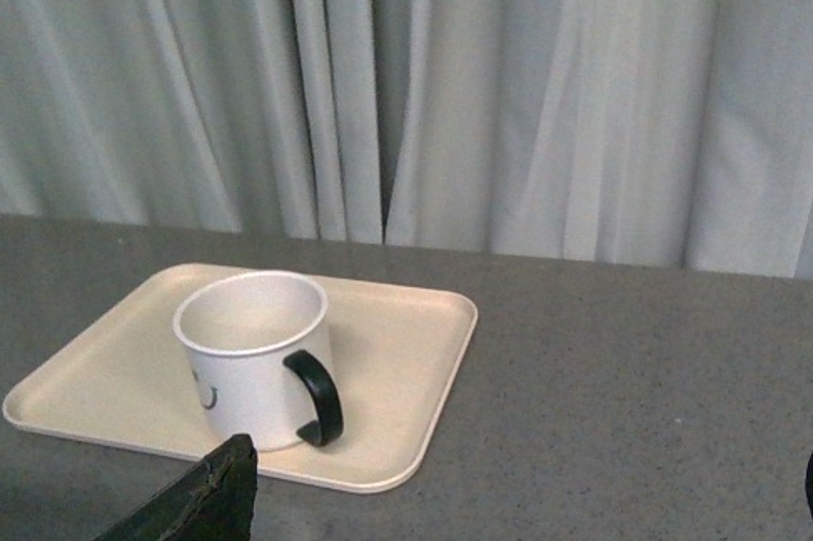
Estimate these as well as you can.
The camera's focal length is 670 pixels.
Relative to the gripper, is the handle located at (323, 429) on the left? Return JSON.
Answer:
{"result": true}
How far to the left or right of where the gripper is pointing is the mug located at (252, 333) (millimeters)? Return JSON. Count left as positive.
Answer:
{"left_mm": 165}
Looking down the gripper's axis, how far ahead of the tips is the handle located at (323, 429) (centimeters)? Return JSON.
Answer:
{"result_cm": 23.2}
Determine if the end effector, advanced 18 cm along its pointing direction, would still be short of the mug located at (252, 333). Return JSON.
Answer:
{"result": true}
